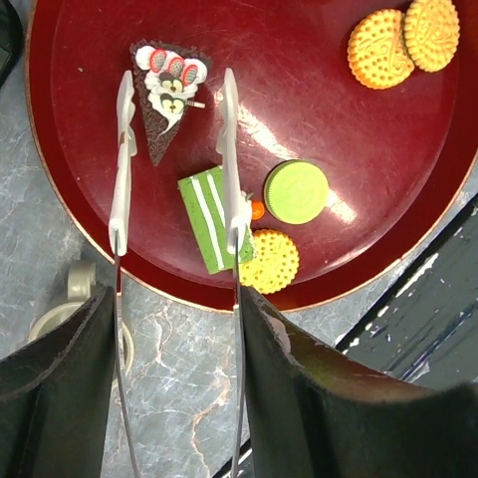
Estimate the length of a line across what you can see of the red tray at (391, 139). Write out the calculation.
True span ≈ 29.1 cm
Opposite edges: (41, 155), (475, 155)
Span in the image = 475 - 41 = 434 px
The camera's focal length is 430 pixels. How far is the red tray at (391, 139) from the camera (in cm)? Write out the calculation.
Depth = focal length × true span / span in the image = 430 × 29.1 / 434 = 28.8 cm
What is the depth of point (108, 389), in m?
0.120
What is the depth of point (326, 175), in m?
0.308
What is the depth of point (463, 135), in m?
0.299
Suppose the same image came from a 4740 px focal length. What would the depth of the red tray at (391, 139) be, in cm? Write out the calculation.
Depth = focal length × true span / span in the image = 4740 × 29.1 / 434 = 317.8 cm
